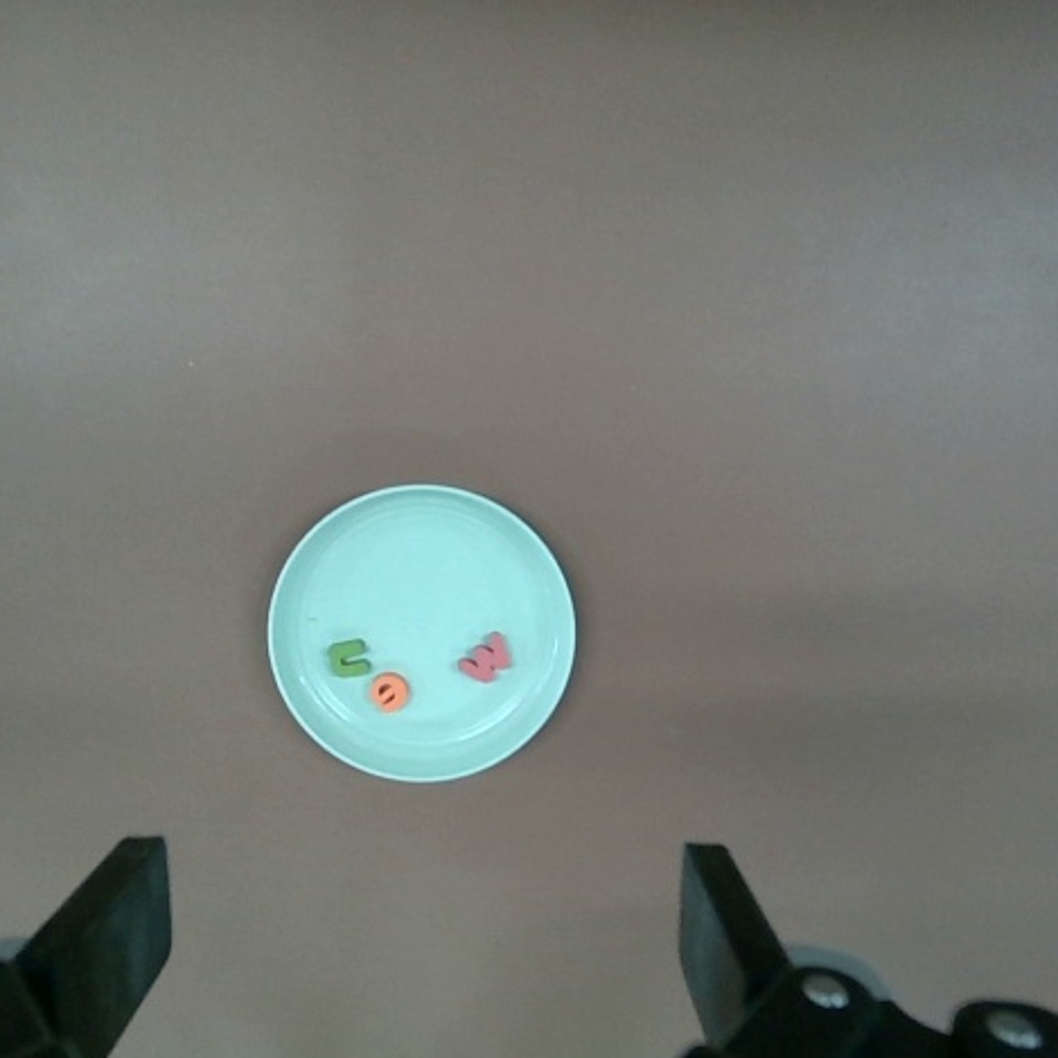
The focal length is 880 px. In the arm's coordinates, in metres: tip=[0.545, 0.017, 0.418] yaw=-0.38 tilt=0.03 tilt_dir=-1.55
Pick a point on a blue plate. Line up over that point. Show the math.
Blue plate: at (418, 569)
Spot straight below the gripper: (461, 547)
Error right in the picture ≈ -0.029 m
Error up in the picture ≈ -0.015 m
Picture right, in the arm's axes = (cos(yaw), sin(yaw)) = (cos(-0.38), sin(-0.38)) = (0.929, -0.371)
Picture up, in the arm's axes = (-sin(yaw), cos(yaw)) = (0.371, 0.929)
Move = error right * picture right + error up * picture up = -0.029 * (0.929, -0.371) + (-0.015) * (0.371, 0.929) = (-0.033, -0.003) m
Target = tip + move = (0.545, 0.017) + (-0.033, -0.003) = (0.512, 0.014) m
Length of the move = sqrt((-0.033)^2 + (-0.003)^2) = 0.033 m
Already lined up (within 0.02 m)? 0.033 >= 0.02, so no
